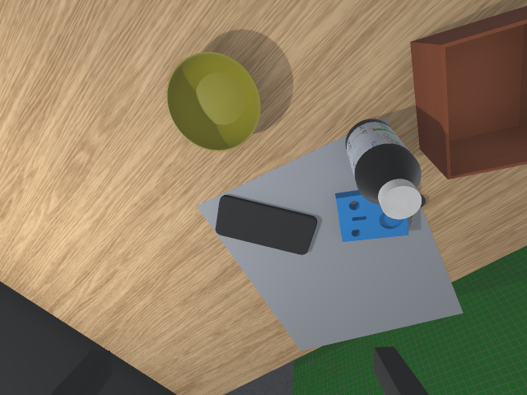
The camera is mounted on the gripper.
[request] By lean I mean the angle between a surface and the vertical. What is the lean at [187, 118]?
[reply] 39°
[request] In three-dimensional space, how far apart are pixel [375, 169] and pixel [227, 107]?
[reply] 20 cm
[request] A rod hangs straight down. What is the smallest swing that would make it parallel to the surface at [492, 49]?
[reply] 90°
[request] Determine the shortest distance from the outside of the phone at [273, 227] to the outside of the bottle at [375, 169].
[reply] 10 cm
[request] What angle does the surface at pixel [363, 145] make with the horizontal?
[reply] 90°
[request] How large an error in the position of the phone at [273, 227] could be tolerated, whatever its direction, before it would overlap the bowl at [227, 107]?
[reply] 8 cm
